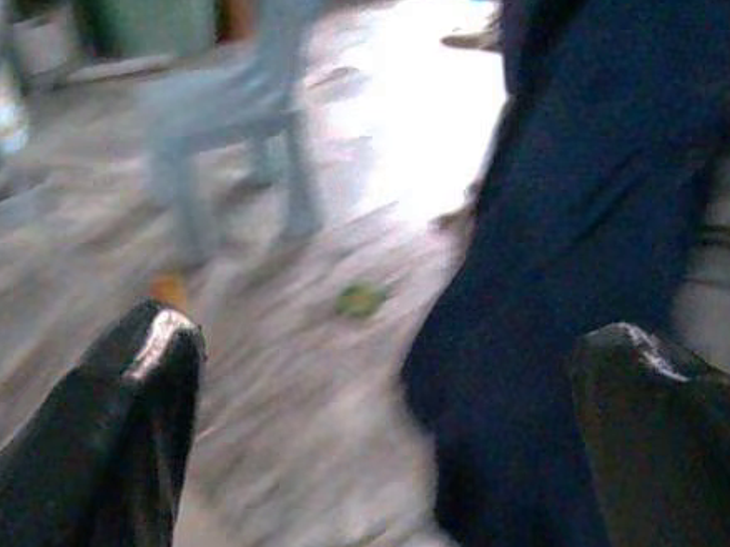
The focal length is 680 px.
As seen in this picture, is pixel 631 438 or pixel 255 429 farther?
pixel 255 429

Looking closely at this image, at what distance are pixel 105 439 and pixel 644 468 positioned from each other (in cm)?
6.2

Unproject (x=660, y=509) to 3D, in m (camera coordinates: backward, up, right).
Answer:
(-0.077, -0.027, 0.034)

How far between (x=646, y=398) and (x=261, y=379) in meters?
1.00

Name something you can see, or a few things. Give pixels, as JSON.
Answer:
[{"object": "navy garment", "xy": [584, 305]}]

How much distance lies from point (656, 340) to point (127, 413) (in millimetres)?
67

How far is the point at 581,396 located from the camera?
100 millimetres

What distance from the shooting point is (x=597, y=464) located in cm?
9.5

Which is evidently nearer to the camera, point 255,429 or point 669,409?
point 669,409

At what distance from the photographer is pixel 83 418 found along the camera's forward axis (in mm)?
65

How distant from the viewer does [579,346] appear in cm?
10.3

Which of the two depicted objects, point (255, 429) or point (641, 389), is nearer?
point (641, 389)

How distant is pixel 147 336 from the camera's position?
0.08 metres

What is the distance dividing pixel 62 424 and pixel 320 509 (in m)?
0.86

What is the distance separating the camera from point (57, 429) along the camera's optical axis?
6.3 centimetres

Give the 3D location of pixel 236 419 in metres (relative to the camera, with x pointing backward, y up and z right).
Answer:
(-0.984, -0.219, -0.190)

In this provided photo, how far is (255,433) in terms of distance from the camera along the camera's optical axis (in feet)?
3.17

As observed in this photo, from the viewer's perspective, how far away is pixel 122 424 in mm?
65
